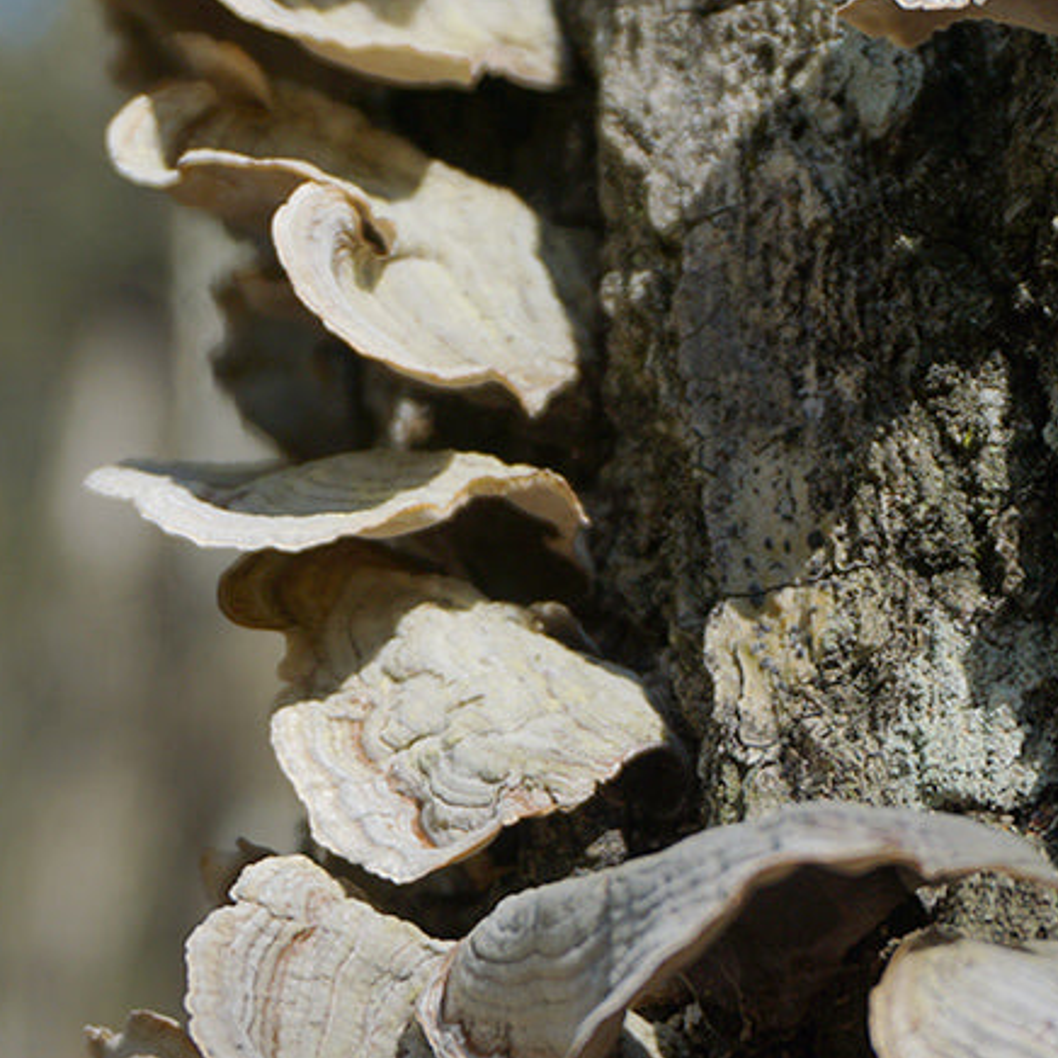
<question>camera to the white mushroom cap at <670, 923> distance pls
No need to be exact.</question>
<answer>roughly 195 mm</answer>
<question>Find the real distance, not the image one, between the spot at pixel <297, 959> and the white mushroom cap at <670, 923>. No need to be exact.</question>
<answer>roughly 54 mm</answer>
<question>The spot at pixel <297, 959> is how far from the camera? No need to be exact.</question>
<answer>roughly 236 mm</answer>
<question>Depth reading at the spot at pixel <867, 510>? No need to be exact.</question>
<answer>roughly 247 mm</answer>
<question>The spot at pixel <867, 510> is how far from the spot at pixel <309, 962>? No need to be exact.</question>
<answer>roughly 65 mm</answer>
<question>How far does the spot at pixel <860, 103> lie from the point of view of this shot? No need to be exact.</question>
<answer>roughly 255 mm</answer>
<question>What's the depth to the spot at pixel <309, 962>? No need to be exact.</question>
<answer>roughly 236 mm</answer>
